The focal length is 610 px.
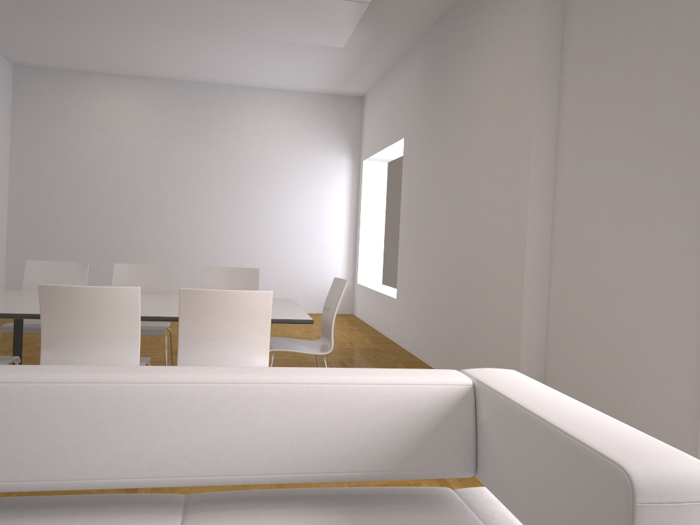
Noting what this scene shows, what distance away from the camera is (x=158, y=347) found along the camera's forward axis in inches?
247

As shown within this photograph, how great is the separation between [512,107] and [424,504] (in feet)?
11.3

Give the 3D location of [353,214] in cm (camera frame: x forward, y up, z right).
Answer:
(976, 56, 5)

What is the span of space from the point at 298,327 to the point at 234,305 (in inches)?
200

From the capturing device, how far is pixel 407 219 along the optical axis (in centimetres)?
698

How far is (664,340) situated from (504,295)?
1.46 meters

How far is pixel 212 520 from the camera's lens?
1455 mm

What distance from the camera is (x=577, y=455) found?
115 centimetres

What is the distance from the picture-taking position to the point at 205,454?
1462 millimetres

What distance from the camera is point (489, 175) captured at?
4762 millimetres

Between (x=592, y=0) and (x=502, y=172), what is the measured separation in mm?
1288

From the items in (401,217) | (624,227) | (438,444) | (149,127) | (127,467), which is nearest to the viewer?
(127,467)

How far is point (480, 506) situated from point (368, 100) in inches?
324

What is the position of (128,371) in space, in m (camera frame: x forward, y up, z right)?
(1.51, -0.30, -0.55)

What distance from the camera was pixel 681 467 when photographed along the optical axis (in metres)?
1.04

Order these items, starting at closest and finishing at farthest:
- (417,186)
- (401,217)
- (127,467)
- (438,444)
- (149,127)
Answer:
1. (127,467)
2. (438,444)
3. (417,186)
4. (401,217)
5. (149,127)

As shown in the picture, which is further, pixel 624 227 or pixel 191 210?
pixel 191 210

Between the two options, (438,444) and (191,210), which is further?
(191,210)

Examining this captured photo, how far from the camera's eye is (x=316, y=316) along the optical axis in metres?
9.36

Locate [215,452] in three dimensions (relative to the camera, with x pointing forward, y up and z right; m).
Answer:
(1.47, -0.49, -0.33)

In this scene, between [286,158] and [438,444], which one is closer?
[438,444]

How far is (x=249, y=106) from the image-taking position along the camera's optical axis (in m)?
9.40

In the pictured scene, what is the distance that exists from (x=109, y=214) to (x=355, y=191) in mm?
3774
